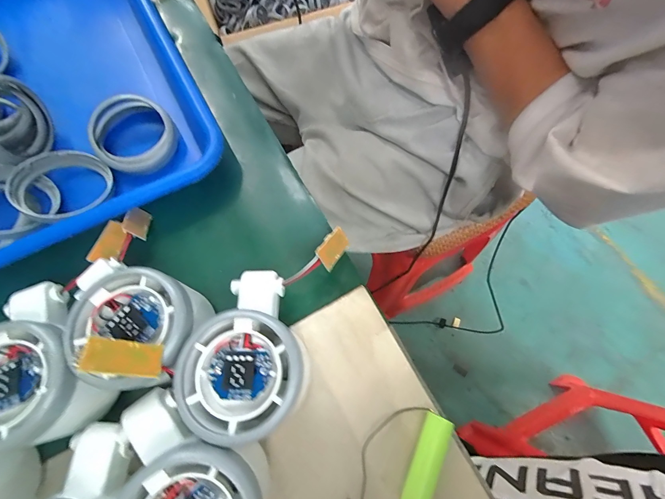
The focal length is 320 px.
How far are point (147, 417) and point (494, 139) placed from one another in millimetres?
370

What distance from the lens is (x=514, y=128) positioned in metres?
0.285

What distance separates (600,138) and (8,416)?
38.2 centimetres

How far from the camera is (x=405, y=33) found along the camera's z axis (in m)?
0.352

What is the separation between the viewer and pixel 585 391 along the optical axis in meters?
0.705

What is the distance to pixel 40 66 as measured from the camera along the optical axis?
0.967ft

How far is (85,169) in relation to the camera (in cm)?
25.1

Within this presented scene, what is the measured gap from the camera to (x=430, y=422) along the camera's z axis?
0.576 feet

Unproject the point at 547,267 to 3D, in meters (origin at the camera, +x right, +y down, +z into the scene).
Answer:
(0.660, 0.055, 0.976)

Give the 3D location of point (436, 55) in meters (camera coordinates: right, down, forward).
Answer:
(0.113, -0.211, 0.346)

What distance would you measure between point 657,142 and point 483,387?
2.859 feet

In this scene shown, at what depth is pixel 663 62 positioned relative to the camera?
0.546ft

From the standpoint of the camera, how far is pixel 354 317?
0.665 feet

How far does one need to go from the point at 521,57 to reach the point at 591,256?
963mm

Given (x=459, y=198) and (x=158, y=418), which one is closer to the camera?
(x=158, y=418)

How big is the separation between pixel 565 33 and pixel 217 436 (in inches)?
14.09

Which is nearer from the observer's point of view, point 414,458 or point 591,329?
point 414,458

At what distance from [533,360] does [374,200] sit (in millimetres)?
786

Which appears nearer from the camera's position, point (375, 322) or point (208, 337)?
point (208, 337)

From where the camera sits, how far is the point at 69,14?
1.049 feet

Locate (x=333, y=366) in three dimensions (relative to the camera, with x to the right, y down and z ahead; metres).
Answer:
(0.000, 0.072, 0.195)

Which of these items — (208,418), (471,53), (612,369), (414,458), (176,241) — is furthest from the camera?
(612,369)

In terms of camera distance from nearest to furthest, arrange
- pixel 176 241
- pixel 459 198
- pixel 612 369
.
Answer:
pixel 176 241, pixel 459 198, pixel 612 369
